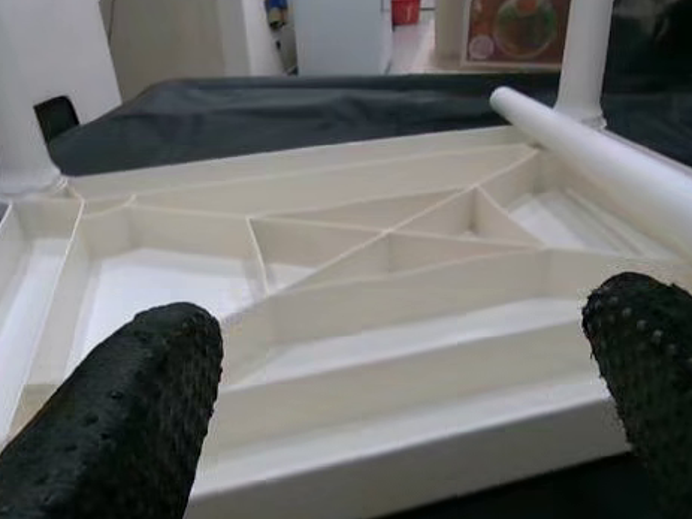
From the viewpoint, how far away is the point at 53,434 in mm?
64

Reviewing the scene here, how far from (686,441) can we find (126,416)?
2.63 inches

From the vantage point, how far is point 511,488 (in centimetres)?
20.7

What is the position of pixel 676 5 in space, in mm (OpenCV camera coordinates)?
(404, -311, 726)

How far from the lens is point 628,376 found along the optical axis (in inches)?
3.39

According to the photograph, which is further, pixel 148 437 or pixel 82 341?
pixel 82 341

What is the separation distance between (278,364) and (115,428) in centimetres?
19.8

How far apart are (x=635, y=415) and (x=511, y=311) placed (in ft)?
0.680

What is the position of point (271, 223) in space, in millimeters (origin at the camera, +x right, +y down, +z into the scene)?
(-40, -19, 331)

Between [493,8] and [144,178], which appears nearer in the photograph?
[144,178]

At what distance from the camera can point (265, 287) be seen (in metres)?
0.313

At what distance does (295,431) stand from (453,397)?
61mm

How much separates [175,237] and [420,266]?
14.8 cm

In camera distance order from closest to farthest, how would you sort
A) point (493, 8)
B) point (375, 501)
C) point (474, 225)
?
point (375, 501) < point (474, 225) < point (493, 8)

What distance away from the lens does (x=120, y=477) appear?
64 mm

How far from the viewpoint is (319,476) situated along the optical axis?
0.178m

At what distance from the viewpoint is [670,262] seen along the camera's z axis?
0.901 ft

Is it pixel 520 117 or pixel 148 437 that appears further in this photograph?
pixel 520 117

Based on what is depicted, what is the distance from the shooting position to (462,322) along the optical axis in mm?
284

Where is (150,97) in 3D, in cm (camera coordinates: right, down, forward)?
(-24.0, -19.8, 75.4)

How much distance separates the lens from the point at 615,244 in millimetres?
344

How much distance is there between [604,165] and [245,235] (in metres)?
0.203

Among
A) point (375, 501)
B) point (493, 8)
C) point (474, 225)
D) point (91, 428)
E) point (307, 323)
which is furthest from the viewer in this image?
point (493, 8)
